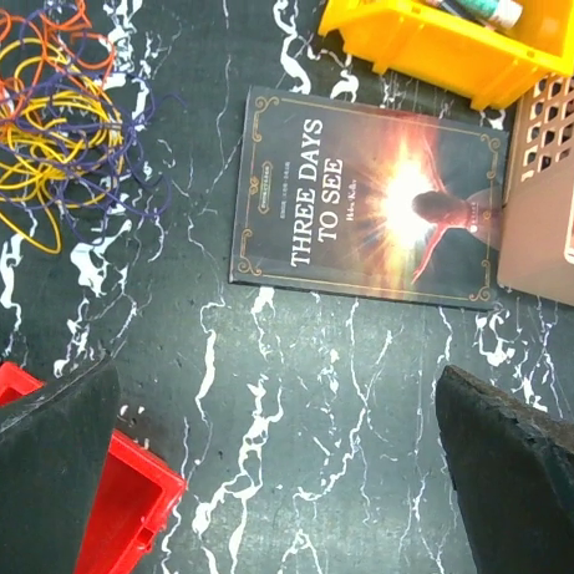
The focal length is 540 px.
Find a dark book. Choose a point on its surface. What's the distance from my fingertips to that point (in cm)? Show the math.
Where the fingertips would meet: at (273, 368), depth ≈ 14.9 cm
Dark book: at (366, 199), depth ≈ 41.1 cm
Forward = object depth - fingertip depth = 41.1 - 14.9 = 26.2 cm
Right of the fingertips ≈ 6.7 cm
Down from the fingertips ≈ -9.7 cm
Total distance = √(forward² + right² + down²) = √(26.2² + 6.7² + (-9.7)²) = 28.7 cm
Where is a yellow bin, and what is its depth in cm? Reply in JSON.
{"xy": [456, 44], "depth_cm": 38.4}
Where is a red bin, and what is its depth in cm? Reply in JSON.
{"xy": [120, 497], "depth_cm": 36.3}
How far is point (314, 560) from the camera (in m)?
0.38
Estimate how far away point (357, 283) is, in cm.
40.4
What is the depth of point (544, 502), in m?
0.09
